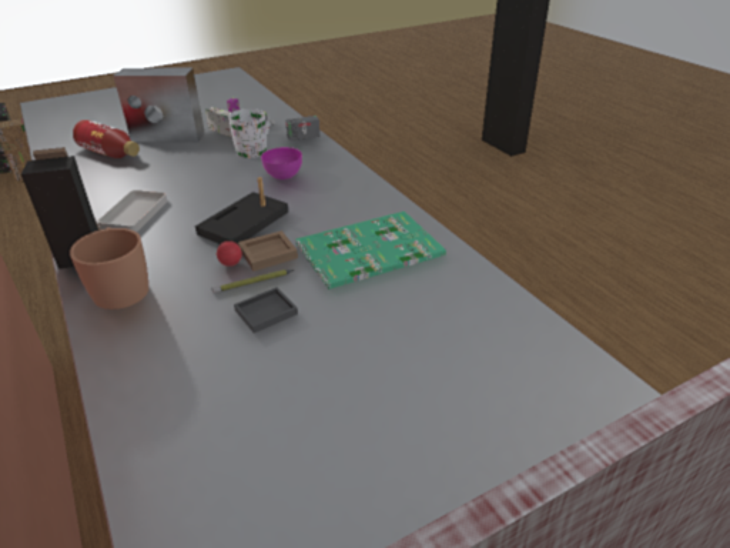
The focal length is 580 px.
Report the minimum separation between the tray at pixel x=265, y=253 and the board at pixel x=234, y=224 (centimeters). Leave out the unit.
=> 1.3
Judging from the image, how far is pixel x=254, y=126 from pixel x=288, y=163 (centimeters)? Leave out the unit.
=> 14.8
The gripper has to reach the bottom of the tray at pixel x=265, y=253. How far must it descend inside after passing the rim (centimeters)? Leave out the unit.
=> 0.8
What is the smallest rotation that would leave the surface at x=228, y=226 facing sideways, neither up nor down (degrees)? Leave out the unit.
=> 89
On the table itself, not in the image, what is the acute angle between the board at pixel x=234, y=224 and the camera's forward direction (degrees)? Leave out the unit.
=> 34
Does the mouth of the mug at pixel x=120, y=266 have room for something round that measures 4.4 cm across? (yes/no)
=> Yes.
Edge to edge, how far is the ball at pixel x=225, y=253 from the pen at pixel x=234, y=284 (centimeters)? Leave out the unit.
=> 4.2
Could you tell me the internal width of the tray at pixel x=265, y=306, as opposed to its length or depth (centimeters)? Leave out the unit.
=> 5.3
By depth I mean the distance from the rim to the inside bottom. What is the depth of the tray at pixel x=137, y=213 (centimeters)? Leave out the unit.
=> 1.3
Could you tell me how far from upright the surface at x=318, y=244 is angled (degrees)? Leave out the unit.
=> 90
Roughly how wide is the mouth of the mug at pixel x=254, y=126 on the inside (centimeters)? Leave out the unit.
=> 7.4
